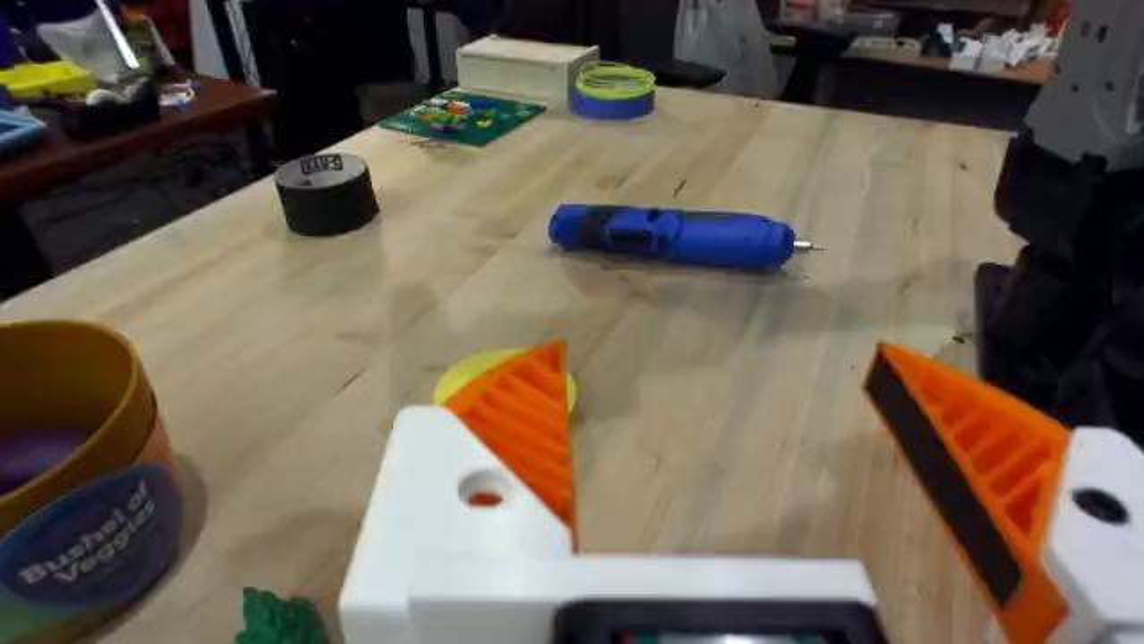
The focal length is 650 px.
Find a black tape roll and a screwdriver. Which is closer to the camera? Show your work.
Black tape roll: pixel (324, 185), depth ≈ 61.2 cm
Screwdriver: pixel (737, 240), depth ≈ 53.0 cm
Depths: 53.0 < 61.2
Closer: screwdriver
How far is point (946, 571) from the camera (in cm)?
32.2
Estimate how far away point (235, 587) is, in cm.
31.9
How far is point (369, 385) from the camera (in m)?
0.440
